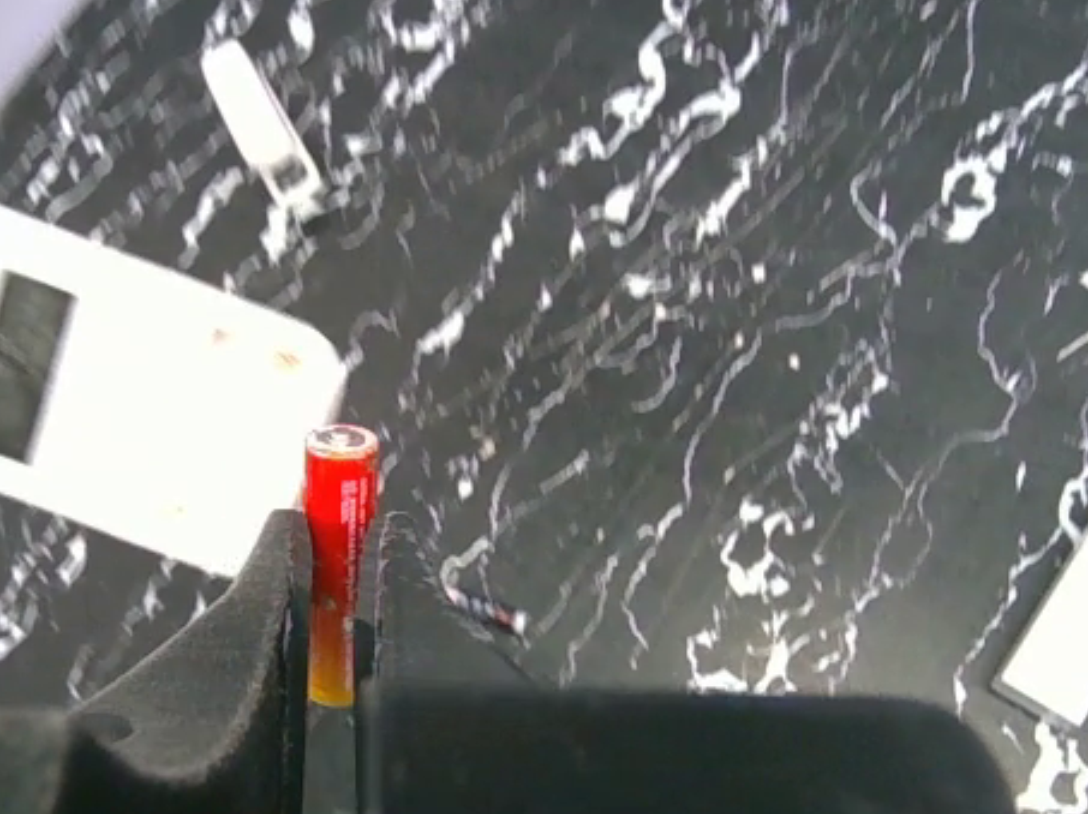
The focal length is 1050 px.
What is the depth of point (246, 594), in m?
0.110
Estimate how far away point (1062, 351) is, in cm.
44.0
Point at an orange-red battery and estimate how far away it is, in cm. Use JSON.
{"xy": [337, 498], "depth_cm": 13.8}
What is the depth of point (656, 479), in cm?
47.6
